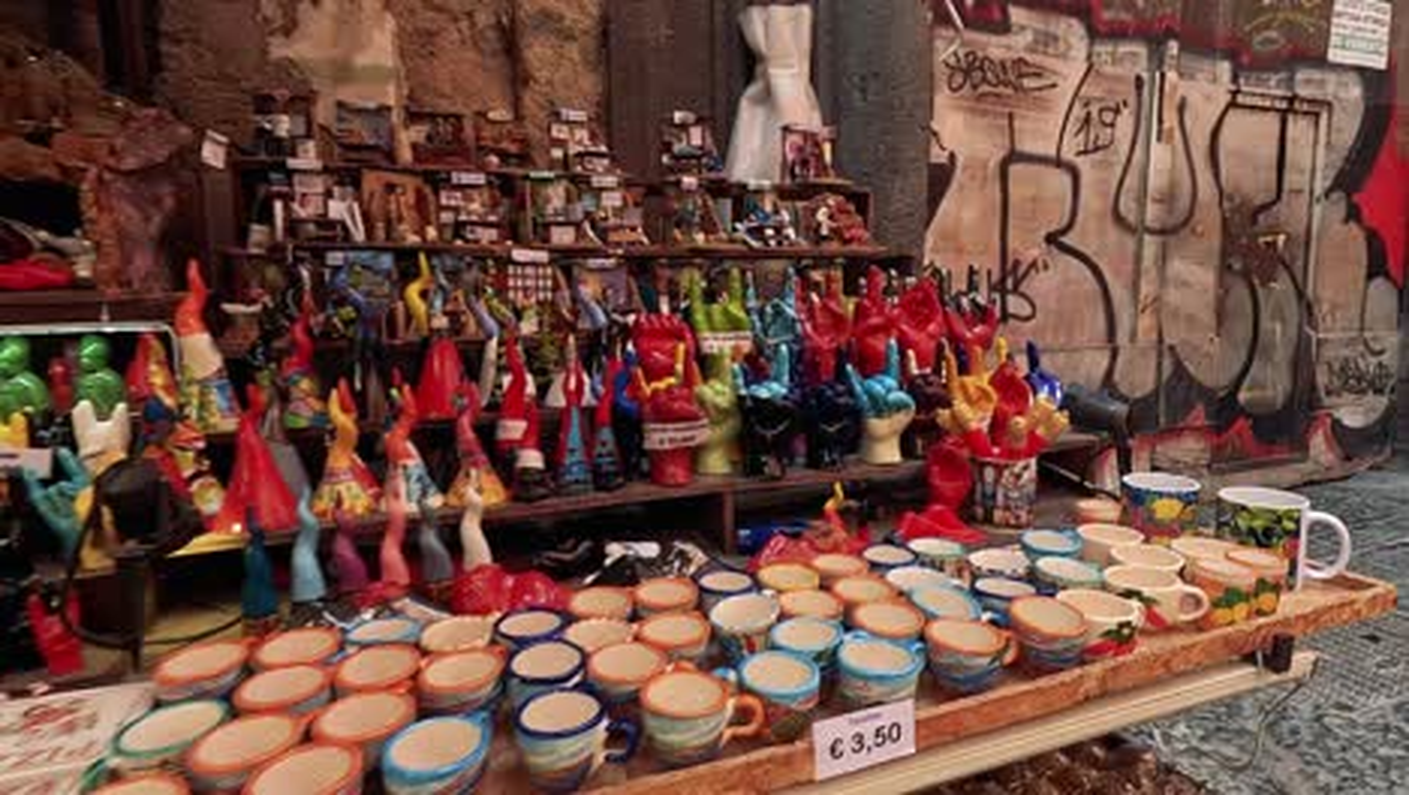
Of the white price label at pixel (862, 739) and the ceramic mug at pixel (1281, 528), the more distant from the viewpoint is the ceramic mug.
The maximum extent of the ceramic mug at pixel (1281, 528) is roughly 12.5 cm.
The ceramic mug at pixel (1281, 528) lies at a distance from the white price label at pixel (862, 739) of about 45.2 cm.
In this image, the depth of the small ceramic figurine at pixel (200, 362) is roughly 98.1 cm.
